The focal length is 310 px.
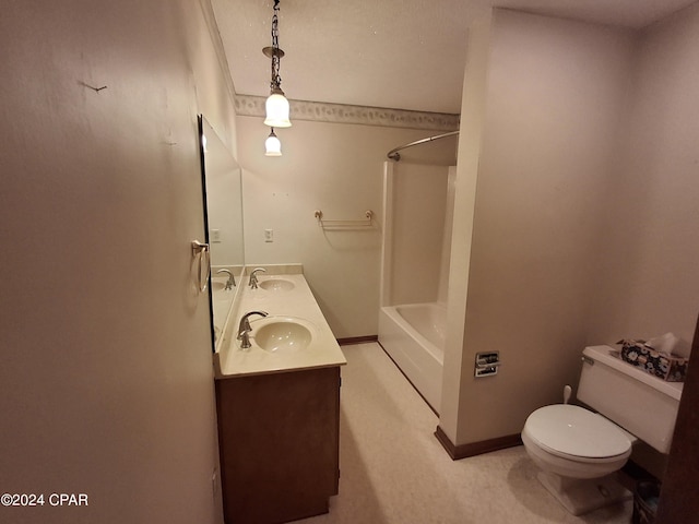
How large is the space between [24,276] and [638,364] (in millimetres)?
2150

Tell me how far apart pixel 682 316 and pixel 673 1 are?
1411mm

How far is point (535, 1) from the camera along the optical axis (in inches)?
53.7

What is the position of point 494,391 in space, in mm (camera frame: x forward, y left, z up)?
(1799, -852, -762)

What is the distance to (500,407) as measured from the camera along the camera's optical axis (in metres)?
1.84

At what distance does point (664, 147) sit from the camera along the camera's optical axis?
1.49m

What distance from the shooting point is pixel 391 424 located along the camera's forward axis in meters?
2.10

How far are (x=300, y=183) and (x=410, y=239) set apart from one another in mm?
1236

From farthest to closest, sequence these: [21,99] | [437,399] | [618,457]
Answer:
[437,399]
[618,457]
[21,99]

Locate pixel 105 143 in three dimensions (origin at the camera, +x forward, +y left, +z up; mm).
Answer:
(470, 376, 183)

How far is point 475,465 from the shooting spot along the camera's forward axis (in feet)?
5.82

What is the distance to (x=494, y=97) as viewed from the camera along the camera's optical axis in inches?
58.1

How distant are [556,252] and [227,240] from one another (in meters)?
1.85

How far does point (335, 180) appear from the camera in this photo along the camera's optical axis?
2.94 meters

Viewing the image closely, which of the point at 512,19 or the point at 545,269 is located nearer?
the point at 512,19

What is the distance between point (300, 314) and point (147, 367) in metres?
1.30

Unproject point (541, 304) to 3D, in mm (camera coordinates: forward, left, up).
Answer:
(1752, -1099, -241)

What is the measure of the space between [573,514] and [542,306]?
1013 millimetres

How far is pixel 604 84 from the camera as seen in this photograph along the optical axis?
1603mm

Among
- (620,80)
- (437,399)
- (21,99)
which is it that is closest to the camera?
(21,99)

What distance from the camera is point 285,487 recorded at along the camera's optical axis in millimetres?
1400

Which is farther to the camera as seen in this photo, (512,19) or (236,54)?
(236,54)

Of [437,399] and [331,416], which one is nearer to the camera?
[331,416]
